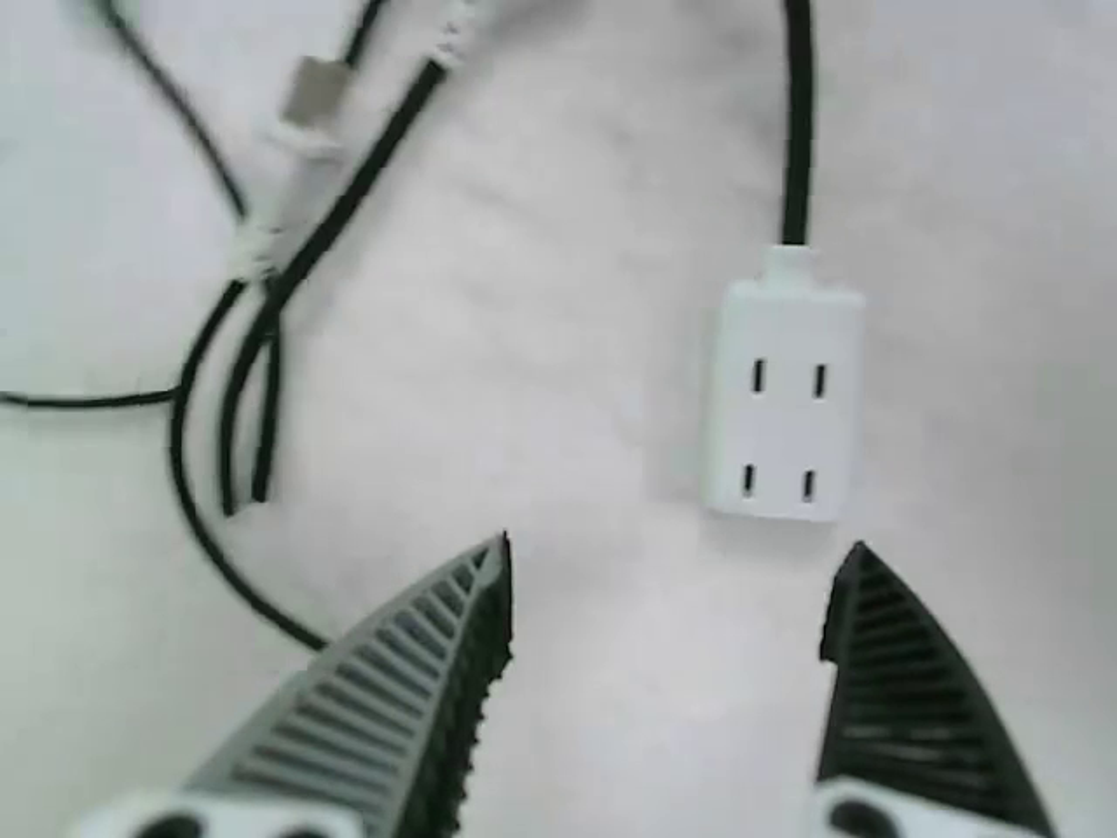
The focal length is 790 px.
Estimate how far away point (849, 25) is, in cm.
16.2
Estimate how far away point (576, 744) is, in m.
0.202
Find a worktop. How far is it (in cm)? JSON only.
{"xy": [559, 262], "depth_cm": 18.2}
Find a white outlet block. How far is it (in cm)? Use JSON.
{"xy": [784, 407], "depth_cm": 17.8}
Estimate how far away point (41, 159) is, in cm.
20.1
